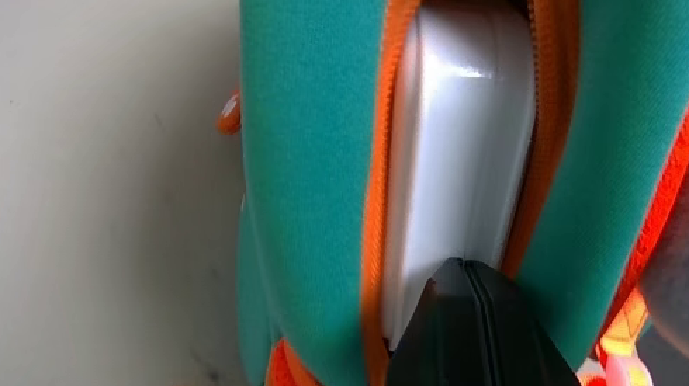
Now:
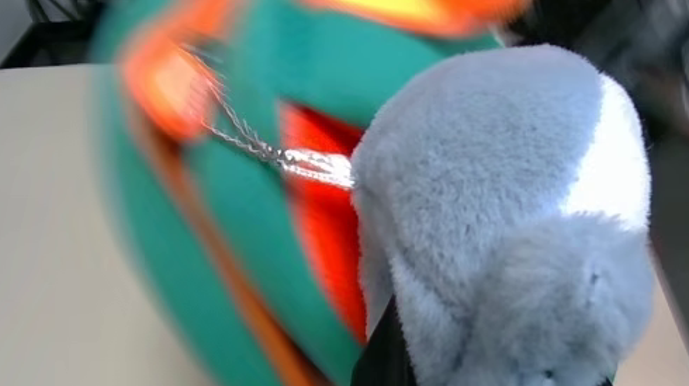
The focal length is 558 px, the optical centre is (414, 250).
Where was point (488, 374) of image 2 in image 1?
moved
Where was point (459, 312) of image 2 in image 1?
moved
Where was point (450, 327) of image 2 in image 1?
moved
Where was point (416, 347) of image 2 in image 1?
moved
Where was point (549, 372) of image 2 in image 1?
moved
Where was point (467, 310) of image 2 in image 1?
moved
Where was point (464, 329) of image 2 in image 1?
moved
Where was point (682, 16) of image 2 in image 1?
out of view
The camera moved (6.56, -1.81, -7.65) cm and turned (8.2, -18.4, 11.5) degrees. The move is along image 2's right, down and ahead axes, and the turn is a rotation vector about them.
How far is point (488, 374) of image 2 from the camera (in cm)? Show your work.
Match in image 1: it moved, so can't triangulate
Estimated depth: about 7.9 cm
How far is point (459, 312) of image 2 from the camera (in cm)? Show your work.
Match in image 1: it moved, so can't triangulate
Estimated depth: about 8.1 cm
